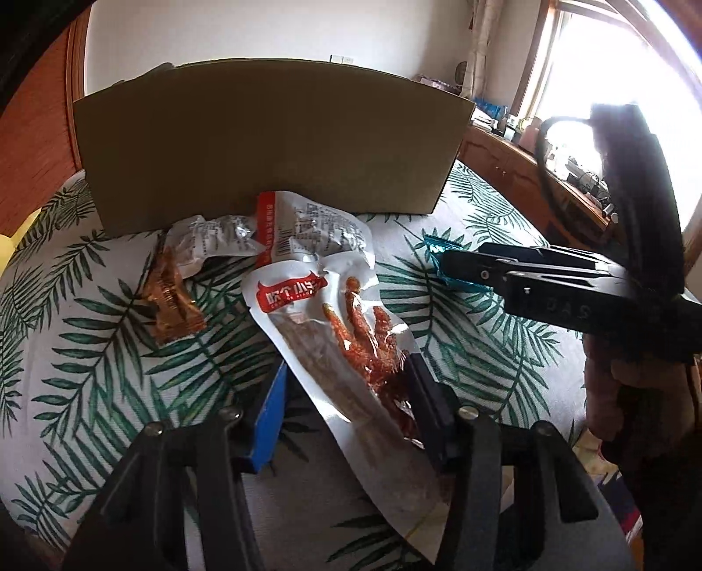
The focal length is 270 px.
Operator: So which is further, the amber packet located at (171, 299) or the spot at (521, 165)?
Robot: The spot at (521, 165)
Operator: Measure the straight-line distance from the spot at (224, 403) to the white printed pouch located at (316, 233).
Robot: 11.0cm
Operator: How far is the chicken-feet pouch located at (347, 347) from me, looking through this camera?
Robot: 11.9cm
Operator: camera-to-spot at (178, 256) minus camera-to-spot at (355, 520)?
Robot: 5.7cm
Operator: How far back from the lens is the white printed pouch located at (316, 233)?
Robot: 16.3cm
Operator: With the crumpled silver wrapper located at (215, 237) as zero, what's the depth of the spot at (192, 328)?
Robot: -3.5cm
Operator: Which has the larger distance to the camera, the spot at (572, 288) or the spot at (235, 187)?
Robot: The spot at (235, 187)
